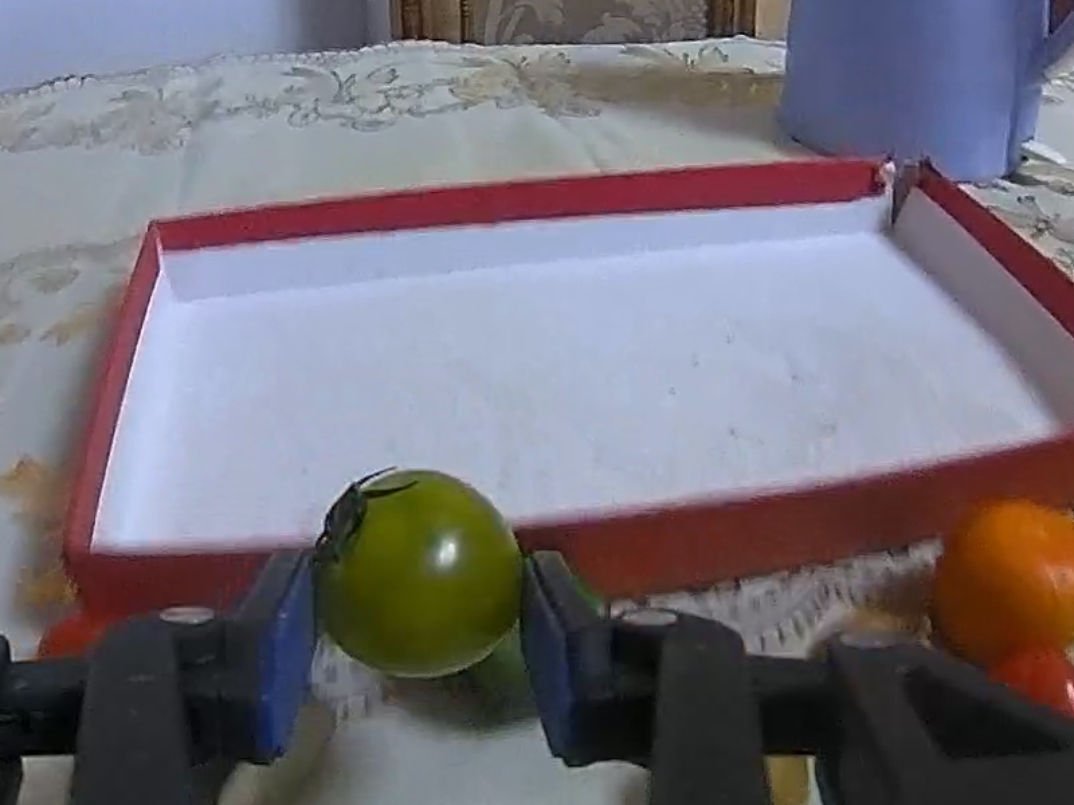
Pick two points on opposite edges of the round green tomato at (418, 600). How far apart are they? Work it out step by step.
Real span ≈ 3.1 cm
Edges: (418, 471), (418, 676)
Span in pixels = 676 − 471 = 205 px
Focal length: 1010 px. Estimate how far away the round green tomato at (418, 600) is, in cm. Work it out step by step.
Depth = focal length × real span ÷ span in pixels = 1010 × 3.1 ÷ 205 = 15.3 cm
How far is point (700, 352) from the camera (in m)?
0.334
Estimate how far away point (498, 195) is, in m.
0.384
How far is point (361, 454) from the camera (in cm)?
29.4
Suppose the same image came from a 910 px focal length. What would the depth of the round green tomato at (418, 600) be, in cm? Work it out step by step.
Depth = focal length × real span ÷ span in pixels = 910 × 3.1 ÷ 205 = 13.8 cm
